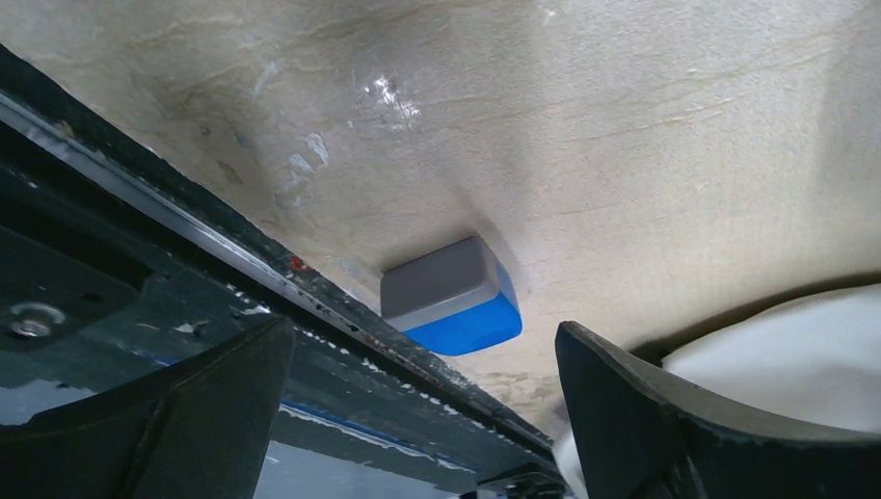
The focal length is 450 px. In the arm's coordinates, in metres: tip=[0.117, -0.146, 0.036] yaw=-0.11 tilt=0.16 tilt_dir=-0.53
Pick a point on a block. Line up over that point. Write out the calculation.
Block: at (449, 296)
Where the gripper would land: (415, 257)
Error right in the picture ≈ 0.010 m
Error up in the picture ≈ -0.001 m
Picture right, in the arm's axes = (cos(yaw), sin(yaw)) = (cos(-0.11), sin(-0.11)) = (0.994, -0.110)
Picture up, in the arm's axes = (-sin(yaw), cos(yaw)) = (0.110, 0.994)
Move = error right × picture right + error up × picture up = 0.010 × (0.994, -0.110) + (-0.001) × (0.110, 0.994) = (0.010, -0.002) m
Goal = tip + move = (0.117, -0.146) + (0.010, -0.002) = (0.127, -0.148) m
Length of the move = √(0.010² + (-0.002)²) = 0.010 m
Lined up before the move (within 0.02 m)? 0.010 < 0.02, so yes
